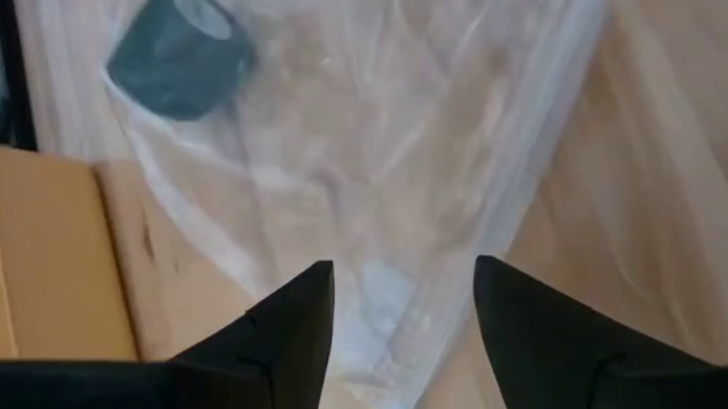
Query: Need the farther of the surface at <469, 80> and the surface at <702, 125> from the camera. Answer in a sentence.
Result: I think the surface at <469, 80>.
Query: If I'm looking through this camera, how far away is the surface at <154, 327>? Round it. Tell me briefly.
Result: About 0.32 m from the camera.
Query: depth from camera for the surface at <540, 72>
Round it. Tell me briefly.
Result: Somewhere near 0.14 m.
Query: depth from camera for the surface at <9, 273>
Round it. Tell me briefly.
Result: Roughly 0.28 m from the viewpoint.
